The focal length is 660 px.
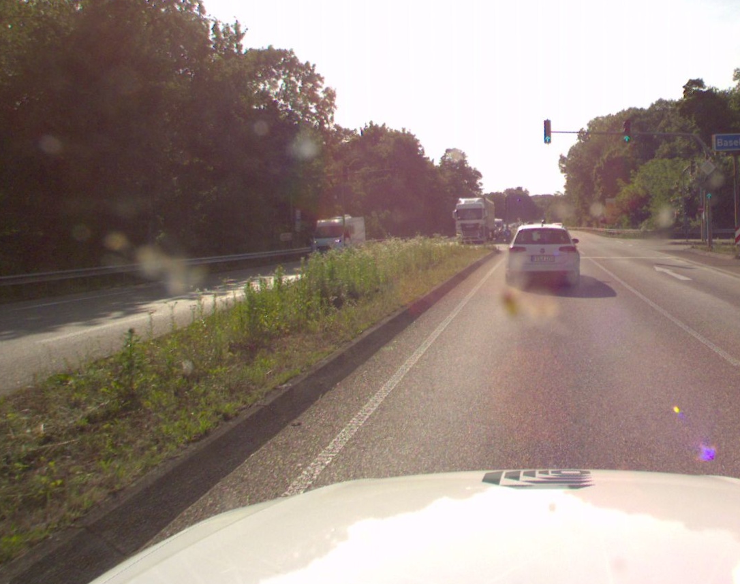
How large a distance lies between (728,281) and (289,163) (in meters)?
36.3

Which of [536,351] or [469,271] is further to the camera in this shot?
[469,271]

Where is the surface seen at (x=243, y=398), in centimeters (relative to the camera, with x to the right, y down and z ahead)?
(-88, 78, 558)

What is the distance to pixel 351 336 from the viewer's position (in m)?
8.31

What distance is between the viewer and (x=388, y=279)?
14919 millimetres

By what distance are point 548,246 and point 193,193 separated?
3461 cm

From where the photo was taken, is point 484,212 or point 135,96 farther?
point 484,212

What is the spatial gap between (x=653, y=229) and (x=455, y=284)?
46.3 m

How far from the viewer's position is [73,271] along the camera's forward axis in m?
30.1

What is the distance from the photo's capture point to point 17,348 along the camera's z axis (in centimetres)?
1066

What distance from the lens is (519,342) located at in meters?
8.32

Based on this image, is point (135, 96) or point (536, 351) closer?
point (536, 351)

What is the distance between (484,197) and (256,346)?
5128 cm

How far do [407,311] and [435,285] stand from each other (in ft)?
13.5

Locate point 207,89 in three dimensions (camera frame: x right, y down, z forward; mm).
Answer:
(-7399, -9701, 33615)

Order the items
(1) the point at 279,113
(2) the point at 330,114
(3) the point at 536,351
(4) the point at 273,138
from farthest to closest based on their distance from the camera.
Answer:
(2) the point at 330,114
(1) the point at 279,113
(4) the point at 273,138
(3) the point at 536,351

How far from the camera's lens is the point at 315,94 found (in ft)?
169

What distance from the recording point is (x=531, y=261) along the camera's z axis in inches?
547

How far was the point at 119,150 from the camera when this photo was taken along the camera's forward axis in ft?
92.9

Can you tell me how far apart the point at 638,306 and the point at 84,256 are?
93.3 ft

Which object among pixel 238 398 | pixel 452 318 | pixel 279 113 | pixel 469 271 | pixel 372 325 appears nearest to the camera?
pixel 238 398

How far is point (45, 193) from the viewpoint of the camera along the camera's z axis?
2779cm

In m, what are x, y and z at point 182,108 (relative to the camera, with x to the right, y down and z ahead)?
(-8.64, -8.89, 34.33)
